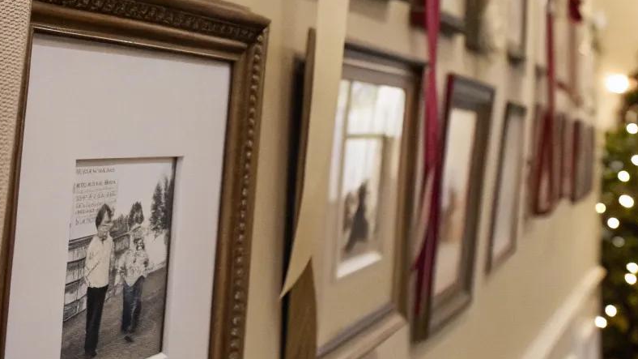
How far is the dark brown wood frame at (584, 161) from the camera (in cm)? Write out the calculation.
Edge pixels: (579, 119), (576, 203)
Actual size ≈ 30.5 cm
Size in the image = √((579 - 576)² + (203 - 119)²) = 84 px
Focal length ≈ 970 px
Distance = focal length × actual size / size in the image = 970 × 30.5 / 84 = 352.2 cm
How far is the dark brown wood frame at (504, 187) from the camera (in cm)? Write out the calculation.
Edge pixels: (514, 103), (498, 266)
Actual size ≈ 33.5 cm
Size in the image = √((514 - 498)² + (266 - 103)²) = 164 px
Distance = focal length × actual size / size in the image = 970 × 33.5 / 164 = 198.1 cm
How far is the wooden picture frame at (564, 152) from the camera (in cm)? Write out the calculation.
Edge pixels: (566, 114), (564, 200)
Actual size ≈ 27.3 cm
Size in the image = √((566 - 564)² + (200 - 114)²) = 86 px
Distance = focal length × actual size / size in the image = 970 × 27.3 / 86 = 307.9 cm
